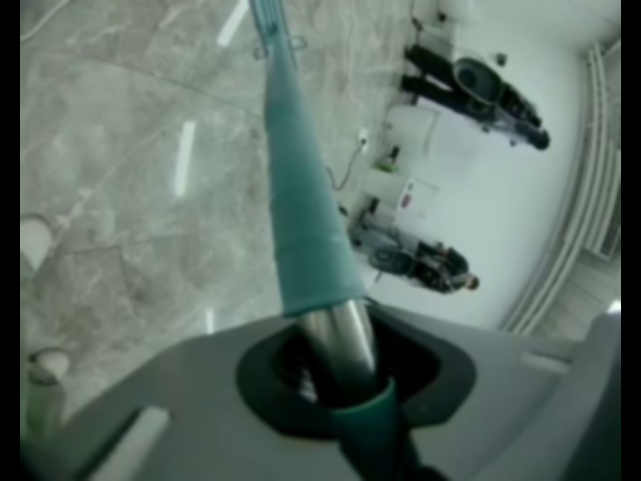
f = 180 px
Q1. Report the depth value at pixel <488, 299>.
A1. 186 centimetres

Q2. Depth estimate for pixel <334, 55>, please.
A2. 56 centimetres

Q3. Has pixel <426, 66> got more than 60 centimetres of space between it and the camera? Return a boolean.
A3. True

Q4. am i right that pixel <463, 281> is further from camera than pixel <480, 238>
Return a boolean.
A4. False

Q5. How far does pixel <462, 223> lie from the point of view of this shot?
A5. 189 centimetres

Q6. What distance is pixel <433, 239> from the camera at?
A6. 207 centimetres

